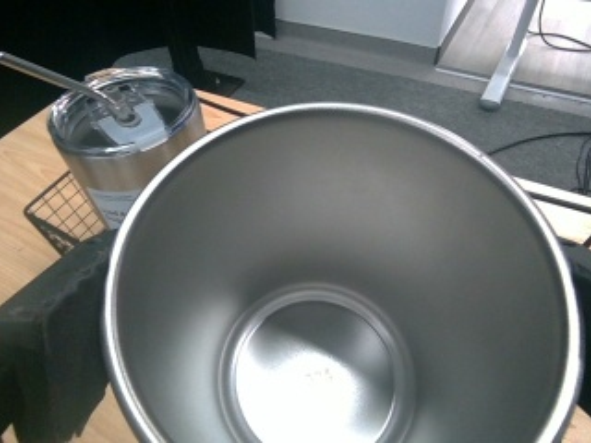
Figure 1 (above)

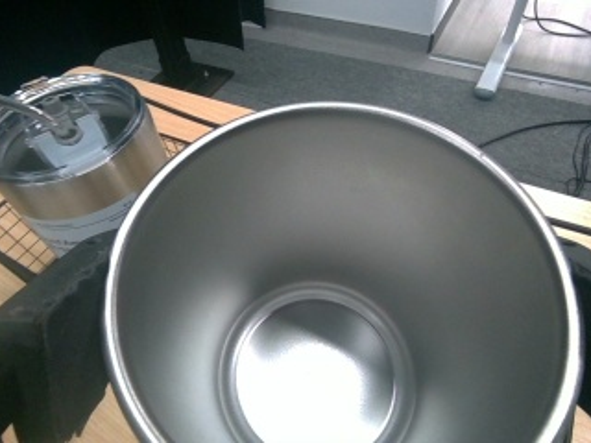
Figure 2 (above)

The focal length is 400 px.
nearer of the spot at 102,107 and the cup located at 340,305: The cup located at 340,305
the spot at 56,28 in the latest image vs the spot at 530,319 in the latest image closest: The spot at 530,319 in the latest image
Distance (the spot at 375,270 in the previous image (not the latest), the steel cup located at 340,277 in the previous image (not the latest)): 0.011 m
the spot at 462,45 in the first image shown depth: 1.733 m
